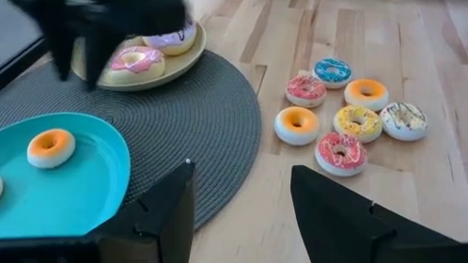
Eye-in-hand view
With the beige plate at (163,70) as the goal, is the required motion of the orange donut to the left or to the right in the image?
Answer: right
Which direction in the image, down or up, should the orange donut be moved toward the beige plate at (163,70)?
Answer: up
